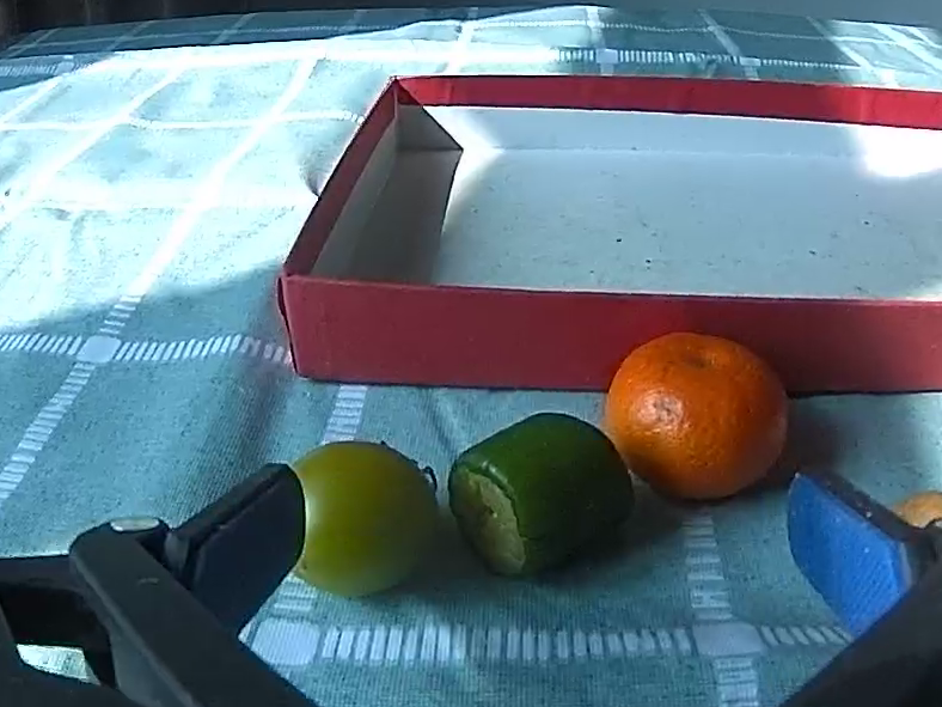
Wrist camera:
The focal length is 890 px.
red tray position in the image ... 693,220
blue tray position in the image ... Blue tray not found.
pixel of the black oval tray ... Not visible.
